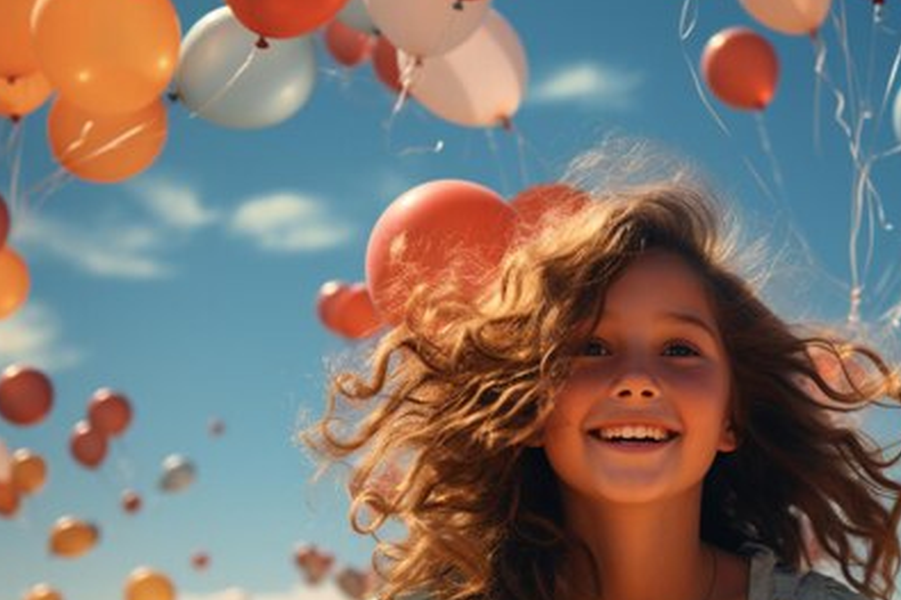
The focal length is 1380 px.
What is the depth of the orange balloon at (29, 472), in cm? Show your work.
Endpoints: (28, 449), (28, 495)
Physical size ≈ 29.6 cm
Size in pixels = 495 − 449 = 46 px
Depth = focal length × physical size / size in pixels = 1380 × 29.6 / 46 = 888.0 cm
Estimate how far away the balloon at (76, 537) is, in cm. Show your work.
Endpoints: (48, 537), (99, 537)
Physical size ≈ 33.7 cm
Size in pixels = 99 − 48 = 51 px
Depth = focal length × physical size / size in pixels = 1380 × 33.7 / 51 = 911.9 cm
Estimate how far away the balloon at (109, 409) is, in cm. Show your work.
Endpoints: (109, 388), (109, 436)
Physical size ≈ 31.3 cm
Size in pixels = 436 − 388 = 48 px
Depth = focal length × physical size / size in pixels = 1380 × 31.3 / 48 = 899.9 cm
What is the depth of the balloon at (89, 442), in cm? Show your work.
Endpoints: (70, 434), (104, 461)
Physical size ≈ 27.7 cm
Size in pixels = √((104 − 70)² + (461 − 434)²) = 43 px
Depth = focal length × physical size / size in pixels = 1380 × 27.7 / 43 = 889.0 cm
